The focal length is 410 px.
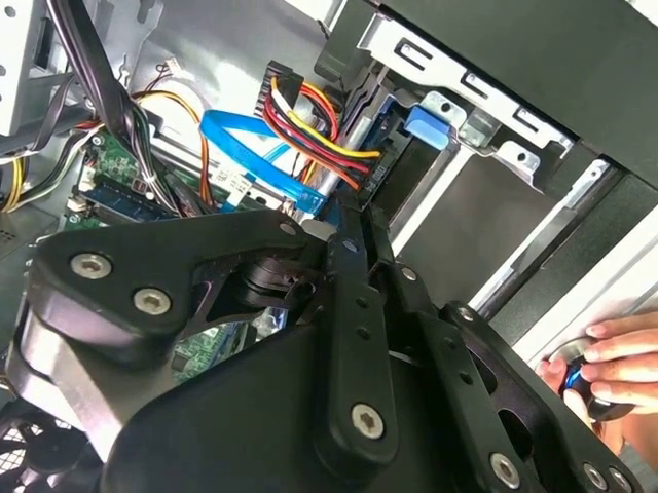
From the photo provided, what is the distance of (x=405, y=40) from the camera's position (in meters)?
0.127

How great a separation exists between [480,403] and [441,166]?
0.106 metres

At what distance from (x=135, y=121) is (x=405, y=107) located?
153mm

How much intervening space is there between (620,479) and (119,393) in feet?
0.309

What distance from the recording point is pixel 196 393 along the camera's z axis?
62 mm

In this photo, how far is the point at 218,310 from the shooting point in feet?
0.340

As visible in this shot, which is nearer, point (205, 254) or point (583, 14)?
point (205, 254)

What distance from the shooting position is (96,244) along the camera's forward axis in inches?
2.90

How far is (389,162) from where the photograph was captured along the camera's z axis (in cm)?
15.2

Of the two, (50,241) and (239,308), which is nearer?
(50,241)

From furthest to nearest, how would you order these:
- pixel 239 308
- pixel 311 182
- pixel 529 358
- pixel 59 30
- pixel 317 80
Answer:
pixel 529 358
pixel 317 80
pixel 311 182
pixel 59 30
pixel 239 308

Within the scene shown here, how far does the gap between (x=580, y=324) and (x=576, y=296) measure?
35mm

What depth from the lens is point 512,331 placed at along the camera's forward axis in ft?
0.563

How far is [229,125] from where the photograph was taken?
0.181 metres

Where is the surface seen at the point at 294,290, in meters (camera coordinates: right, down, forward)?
(-0.009, 0.012, 0.112)

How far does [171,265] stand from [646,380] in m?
0.410

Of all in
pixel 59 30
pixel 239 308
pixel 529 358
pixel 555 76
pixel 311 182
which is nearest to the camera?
pixel 239 308

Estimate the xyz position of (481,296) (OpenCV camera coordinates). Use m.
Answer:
(0.065, 0.022, 0.172)

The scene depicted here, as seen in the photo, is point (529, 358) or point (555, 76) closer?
point (555, 76)

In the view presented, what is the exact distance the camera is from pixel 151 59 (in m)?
0.282

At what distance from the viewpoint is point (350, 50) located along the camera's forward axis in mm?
128

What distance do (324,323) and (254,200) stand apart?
24.9cm

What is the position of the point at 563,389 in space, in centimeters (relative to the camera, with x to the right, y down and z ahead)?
(21.9, 13.4, 37.3)
